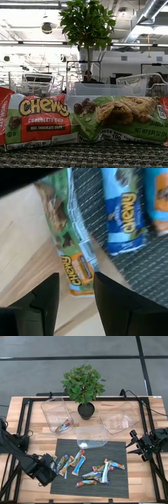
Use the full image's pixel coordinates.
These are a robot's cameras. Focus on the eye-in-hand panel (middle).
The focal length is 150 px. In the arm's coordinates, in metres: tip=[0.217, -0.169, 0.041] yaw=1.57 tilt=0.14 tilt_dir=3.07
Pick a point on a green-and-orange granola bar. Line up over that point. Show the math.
Green-and-orange granola bar: at (74, 254)
Going straight down, the gripper lands at: (74, 265)
Gap right in the image ≈ 0.000 m
Gap up in the image ≈ 0.011 m
Image right, in the arm's axes = (cos(yaw), sin(yaw)) = (cos(1.57), sin(1.57)) = (0.001, 1.000)
Image up, in the arm's axes = (-sin(yaw), cos(yaw)) = (-1.000, 0.001)
Move = gap right * image right + gap up * image up = 0.000 * (0.001, 1.000) + 0.011 * (-1.000, 0.001) = (-0.011, 0.000) m
Target = tip + move = (0.217, -0.169) + (-0.011, 0.000) = (0.206, -0.169) m
Distance to move = sqrt((-0.011)^2 + 0.000^2) = 0.011 m
Lined up before the move (within 0.02 m)? 0.011 < 0.02, so yes
